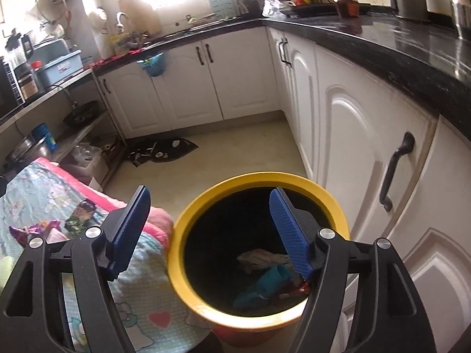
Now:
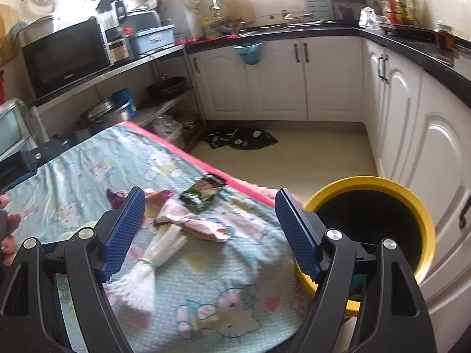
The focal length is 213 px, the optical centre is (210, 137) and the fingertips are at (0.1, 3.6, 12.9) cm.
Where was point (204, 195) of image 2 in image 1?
[81, 220]
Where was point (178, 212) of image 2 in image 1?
[58, 239]
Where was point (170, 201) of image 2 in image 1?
[53, 231]
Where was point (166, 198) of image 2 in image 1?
[51, 228]
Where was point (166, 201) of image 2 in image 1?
[50, 231]
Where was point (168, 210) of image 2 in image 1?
[50, 239]
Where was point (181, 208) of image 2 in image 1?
[61, 236]
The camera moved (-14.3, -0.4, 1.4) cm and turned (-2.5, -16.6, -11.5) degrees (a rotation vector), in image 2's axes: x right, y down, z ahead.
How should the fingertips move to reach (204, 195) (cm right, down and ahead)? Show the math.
Match in image 1: (81, 220)
Lens distortion: too large to triangulate
Estimated depth ≈ 35.2 cm
Right of the camera ≈ -1.0 cm
Down from the camera ≈ 9.8 cm
From the fingertips = (right, down, depth) − fingertips = (-1.0, 9.8, 35.2) − (0.1, 3.6, 12.9) = (-1.1, 6.2, 22.3) cm
Between the fingers? no
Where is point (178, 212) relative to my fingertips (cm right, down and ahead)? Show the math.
Match in image 1: (58, 239)
Lens distortion: too large to triangulate
Estimated depth ≈ 30.8 cm
Right of the camera ≈ -4.8 cm
Down from the camera ≈ 11.5 cm
From the fingertips = (right, down, depth) − fingertips = (-4.8, 11.5, 30.8) − (0.1, 3.6, 12.9) = (-4.9, 7.9, 17.9) cm
Between the fingers? no
